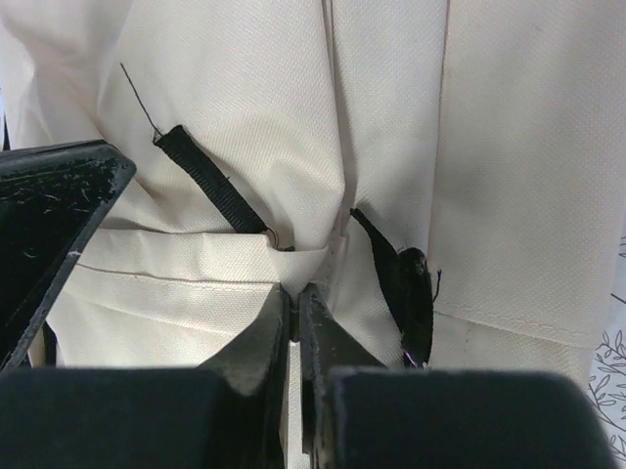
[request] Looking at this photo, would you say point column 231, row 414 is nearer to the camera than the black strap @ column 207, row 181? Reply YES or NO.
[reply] YES.
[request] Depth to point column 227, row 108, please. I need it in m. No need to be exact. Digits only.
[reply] 0.14
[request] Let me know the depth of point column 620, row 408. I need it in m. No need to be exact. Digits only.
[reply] 0.16
